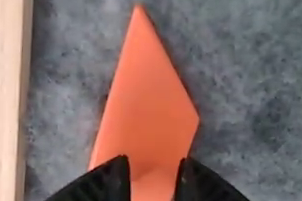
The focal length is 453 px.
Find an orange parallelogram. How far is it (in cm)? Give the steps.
Pixel: (146, 101)
Edges: (100, 121), (190, 147)
Size in the image = √((190 - 100)² + (147 - 121)²) = 94 px
True size ≈ 2.7 cm
Distance = focal length × true size / size in the image = 453 × 2.7 / 94 = 13.0 cm
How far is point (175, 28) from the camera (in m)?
0.125
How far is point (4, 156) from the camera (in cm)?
12.8
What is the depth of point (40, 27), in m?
0.126
